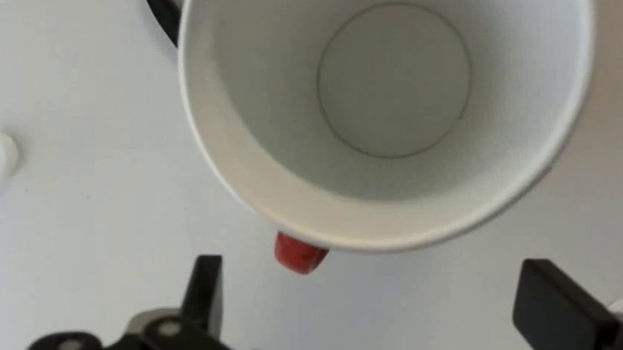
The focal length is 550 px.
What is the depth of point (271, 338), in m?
0.293
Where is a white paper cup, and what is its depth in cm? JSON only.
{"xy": [386, 63], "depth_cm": 24.2}
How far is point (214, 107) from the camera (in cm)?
13.7
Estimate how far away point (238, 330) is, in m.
0.297
